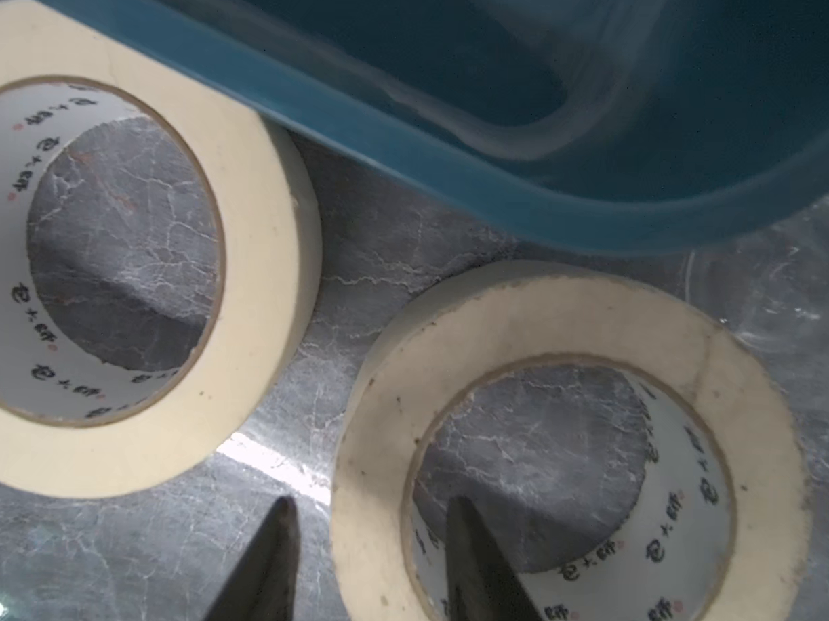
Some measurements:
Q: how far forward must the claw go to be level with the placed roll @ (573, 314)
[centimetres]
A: 2.9
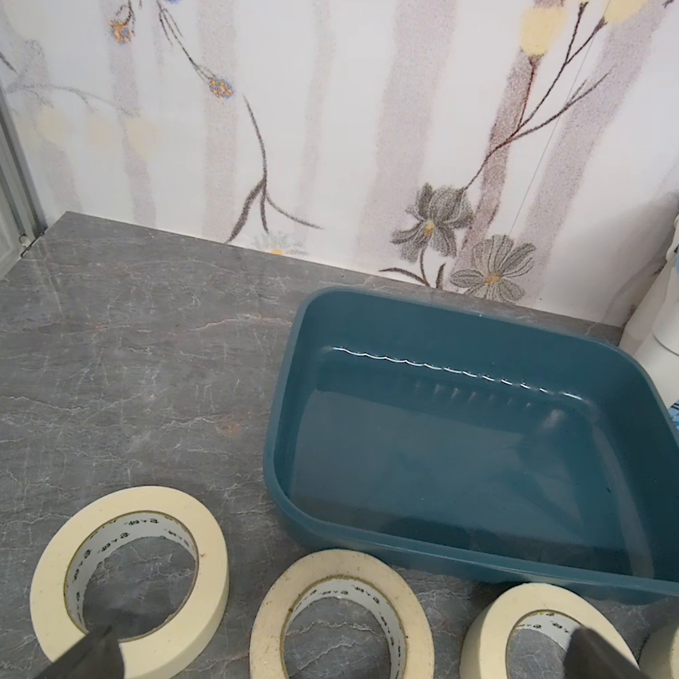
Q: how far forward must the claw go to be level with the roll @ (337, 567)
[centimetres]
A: 16.8
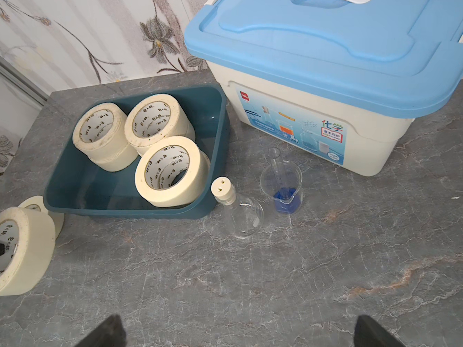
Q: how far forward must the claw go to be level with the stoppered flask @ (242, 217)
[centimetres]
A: 27.4
